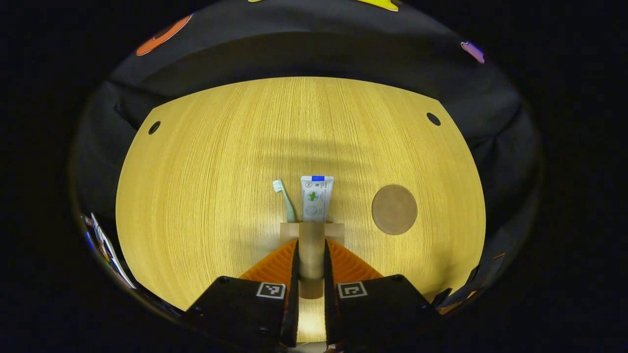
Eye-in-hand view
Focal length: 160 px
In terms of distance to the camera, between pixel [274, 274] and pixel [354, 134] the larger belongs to pixel [354, 134].
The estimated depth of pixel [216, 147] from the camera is 0.254 m.
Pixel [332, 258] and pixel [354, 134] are 0.245 m apart.
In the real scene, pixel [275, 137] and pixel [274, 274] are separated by 0.244 m, point to point.
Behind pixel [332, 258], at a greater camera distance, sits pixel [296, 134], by 0.161 m.
